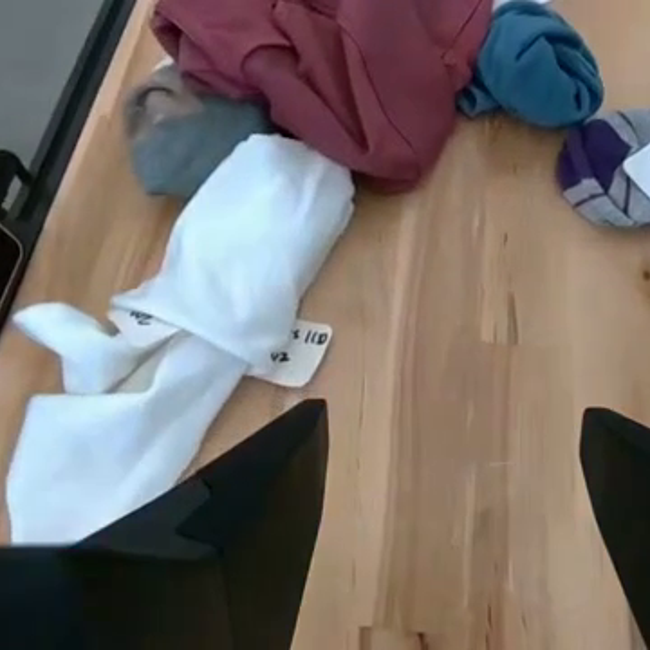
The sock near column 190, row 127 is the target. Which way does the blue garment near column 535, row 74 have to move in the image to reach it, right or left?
left

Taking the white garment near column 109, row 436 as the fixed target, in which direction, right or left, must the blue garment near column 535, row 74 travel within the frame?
left

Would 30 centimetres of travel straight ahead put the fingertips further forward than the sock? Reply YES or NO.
YES.

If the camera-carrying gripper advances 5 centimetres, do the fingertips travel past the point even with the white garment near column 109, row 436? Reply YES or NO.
NO.

